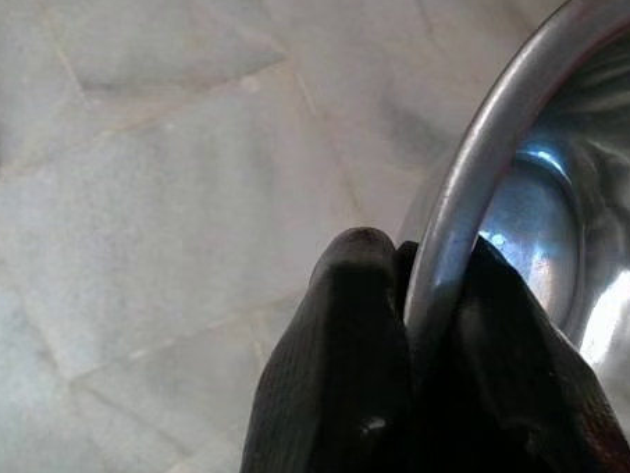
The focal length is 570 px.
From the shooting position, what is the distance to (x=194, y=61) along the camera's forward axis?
71.3 cm

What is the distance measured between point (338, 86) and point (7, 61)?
0.398 m

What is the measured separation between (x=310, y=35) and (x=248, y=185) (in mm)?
213

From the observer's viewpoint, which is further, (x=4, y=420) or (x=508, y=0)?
(x=508, y=0)

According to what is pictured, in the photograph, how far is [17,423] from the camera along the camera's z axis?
663 millimetres

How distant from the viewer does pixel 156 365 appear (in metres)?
0.673

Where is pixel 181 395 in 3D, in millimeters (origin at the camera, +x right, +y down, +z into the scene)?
(-149, 180, 669)

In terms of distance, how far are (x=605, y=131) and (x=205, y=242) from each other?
589 mm

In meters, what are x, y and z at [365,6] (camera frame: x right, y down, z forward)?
(0.067, -0.307, 0.742)

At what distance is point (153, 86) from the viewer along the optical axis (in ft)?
2.323

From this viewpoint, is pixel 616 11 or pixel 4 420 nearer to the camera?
pixel 616 11

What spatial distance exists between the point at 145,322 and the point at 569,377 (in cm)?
66.0

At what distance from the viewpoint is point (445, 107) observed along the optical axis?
727mm

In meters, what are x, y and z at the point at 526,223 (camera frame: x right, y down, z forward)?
(0.057, -0.003, 0.149)

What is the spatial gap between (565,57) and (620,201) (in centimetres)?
9.5

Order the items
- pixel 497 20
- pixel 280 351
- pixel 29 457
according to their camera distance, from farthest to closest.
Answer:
pixel 497 20 → pixel 29 457 → pixel 280 351

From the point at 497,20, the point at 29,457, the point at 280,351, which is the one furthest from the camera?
the point at 497,20

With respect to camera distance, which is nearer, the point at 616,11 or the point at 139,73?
the point at 616,11

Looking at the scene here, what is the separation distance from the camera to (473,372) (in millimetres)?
62

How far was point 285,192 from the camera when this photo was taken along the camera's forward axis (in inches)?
27.51

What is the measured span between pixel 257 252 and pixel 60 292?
226 mm

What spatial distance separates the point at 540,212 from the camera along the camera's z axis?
15.0cm

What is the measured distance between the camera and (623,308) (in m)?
0.160
